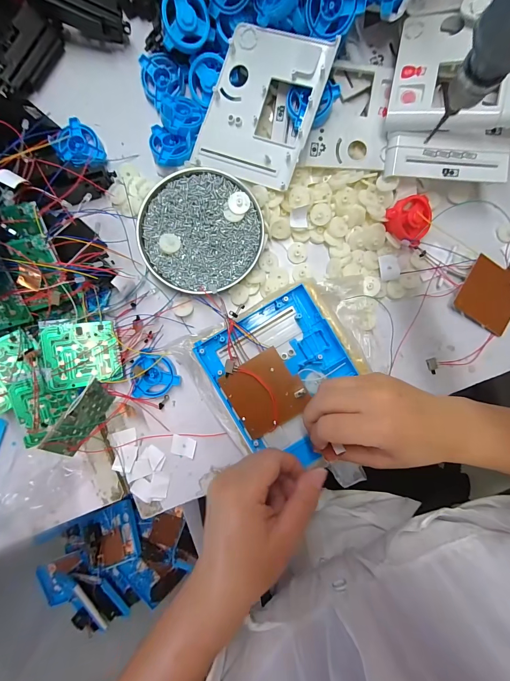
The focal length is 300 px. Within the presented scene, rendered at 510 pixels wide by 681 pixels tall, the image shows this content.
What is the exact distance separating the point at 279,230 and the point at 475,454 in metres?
0.28

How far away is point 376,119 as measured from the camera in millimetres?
334

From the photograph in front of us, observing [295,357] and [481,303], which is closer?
[295,357]

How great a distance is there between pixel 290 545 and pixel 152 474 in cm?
18.9

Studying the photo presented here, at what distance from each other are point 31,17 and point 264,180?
308mm

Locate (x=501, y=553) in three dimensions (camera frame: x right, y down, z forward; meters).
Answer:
(0.181, 0.156, 0.222)

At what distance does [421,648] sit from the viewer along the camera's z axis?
0.18 m

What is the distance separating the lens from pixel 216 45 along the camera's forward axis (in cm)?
32.9

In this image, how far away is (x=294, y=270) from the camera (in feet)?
1.16

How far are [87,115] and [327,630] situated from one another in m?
0.55

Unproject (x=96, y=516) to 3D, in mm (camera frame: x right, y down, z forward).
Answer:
(-424, 470, 808)

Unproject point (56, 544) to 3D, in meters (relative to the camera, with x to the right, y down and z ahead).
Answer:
(-0.579, 0.595, 0.883)

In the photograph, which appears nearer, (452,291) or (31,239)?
(31,239)

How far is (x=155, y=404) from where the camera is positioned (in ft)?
1.14

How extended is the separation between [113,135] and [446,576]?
0.54 metres

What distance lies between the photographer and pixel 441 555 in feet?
0.77

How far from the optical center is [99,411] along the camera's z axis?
1.069 ft

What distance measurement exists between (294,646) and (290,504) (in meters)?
0.10

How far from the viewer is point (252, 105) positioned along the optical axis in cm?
32.6

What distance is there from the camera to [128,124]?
1.182 ft

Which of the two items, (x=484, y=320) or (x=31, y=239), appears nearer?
(x=31, y=239)
